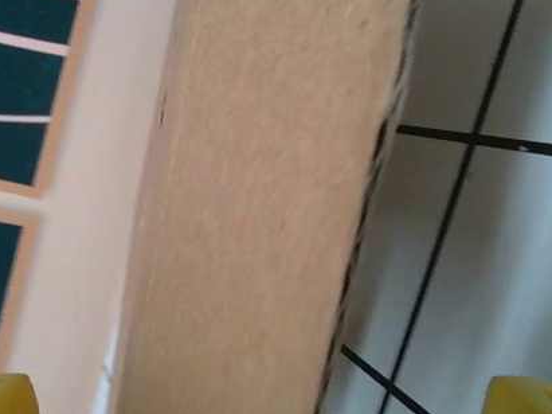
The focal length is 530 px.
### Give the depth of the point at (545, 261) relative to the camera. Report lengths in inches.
I'd say 6.4 inches.

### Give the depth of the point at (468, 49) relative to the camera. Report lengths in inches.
I'd say 8.3 inches.

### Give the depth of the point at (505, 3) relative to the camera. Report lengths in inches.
I'd say 7.8 inches.

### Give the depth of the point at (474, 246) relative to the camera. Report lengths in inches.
I'd say 7.3 inches.

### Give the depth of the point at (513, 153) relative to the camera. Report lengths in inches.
I'd say 7.1 inches.

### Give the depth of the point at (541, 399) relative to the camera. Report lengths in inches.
I'd say 3.2 inches.

